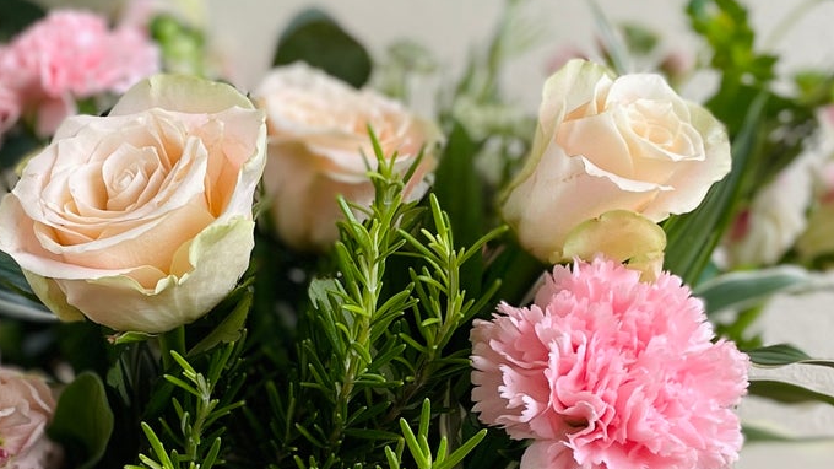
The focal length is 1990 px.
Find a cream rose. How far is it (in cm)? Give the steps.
Location: (140, 208)
Edge pixels: (33, 289), (261, 112)
Size in pixels = √((261 - 33)² + (289 - 112)²) = 289 px
Actual size ≈ 6.6 cm
Distance from the camera = focal length · actual size / size in pixels = 1990 · 6.6 / 289 = 45.4 cm
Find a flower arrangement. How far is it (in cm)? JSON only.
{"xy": [250, 351], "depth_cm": 51.2}
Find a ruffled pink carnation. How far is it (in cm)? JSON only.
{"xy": [608, 394], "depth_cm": 45.0}
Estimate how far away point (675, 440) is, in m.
0.449
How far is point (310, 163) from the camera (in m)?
0.514
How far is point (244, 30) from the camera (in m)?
0.682
